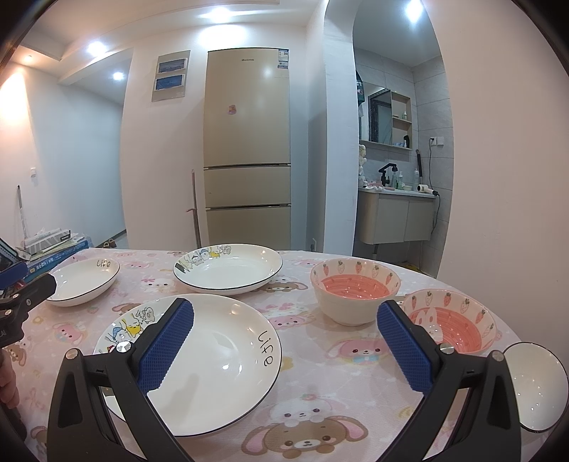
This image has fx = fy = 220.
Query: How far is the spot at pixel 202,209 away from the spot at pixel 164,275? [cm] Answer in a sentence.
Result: The Euclidean distance from the spot at pixel 202,209 to the spot at pixel 164,275 measures 121.0 cm.
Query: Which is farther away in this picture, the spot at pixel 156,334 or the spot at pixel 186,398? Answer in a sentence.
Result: Between the spot at pixel 186,398 and the spot at pixel 156,334, the one that lies farther from the camera is the spot at pixel 186,398.
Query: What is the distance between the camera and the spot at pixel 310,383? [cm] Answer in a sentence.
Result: By my estimate, the spot at pixel 310,383 is 17.8 cm from the camera.
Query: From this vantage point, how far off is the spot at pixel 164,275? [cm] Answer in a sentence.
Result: Along the camera's viewing axis, the spot at pixel 164,275 is 39.4 cm out.
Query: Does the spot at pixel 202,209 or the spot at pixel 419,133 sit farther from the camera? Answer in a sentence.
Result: Of the spot at pixel 202,209 and the spot at pixel 419,133, the more distant from the viewpoint is the spot at pixel 419,133.
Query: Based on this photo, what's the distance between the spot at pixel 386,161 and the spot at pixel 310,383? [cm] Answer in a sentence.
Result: Measured in 3D, the distance from the spot at pixel 386,161 to the spot at pixel 310,383 is 213.0 cm.
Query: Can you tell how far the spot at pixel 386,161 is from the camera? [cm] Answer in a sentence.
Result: From the lens, the spot at pixel 386,161 is about 186.1 cm away.
